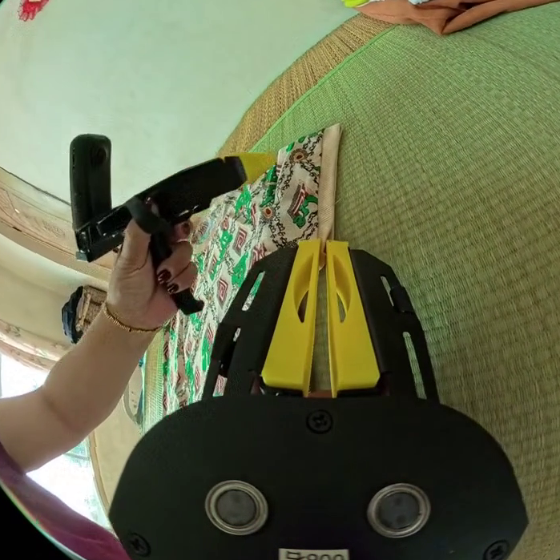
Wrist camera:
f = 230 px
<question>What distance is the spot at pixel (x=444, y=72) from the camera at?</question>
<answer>4.7 inches</answer>
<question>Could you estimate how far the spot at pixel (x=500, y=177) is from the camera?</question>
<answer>3.4 inches</answer>
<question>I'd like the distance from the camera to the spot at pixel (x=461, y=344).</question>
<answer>3.9 inches</answer>
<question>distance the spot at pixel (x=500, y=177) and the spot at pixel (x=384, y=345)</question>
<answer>5.3 inches</answer>
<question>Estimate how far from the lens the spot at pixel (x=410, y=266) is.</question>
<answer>5.3 inches</answer>
